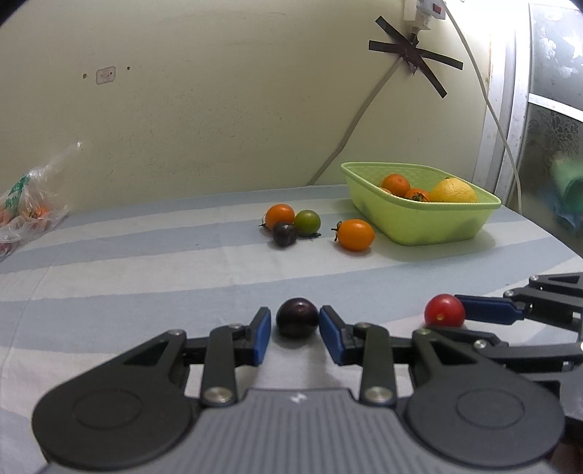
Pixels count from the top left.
To move the view from the dark purple cherry tomato at 297,317 over to the lemon at 454,190, should the frame pan right or left?
Right.
If a tool must reach the green tomato at 307,222 from the side facing the lemon at 454,190, is that left or right, from the camera's view?
Right.
